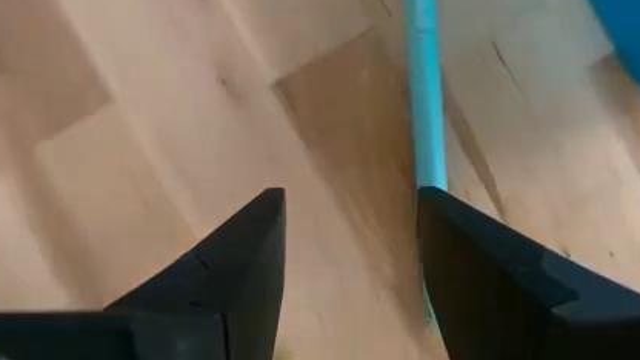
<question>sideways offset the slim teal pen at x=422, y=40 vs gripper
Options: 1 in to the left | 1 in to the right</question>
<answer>1 in to the right</answer>
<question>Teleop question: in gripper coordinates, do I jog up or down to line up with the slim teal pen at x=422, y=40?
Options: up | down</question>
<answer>up</answer>
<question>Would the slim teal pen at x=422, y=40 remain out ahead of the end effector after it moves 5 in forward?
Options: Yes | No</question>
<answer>No</answer>
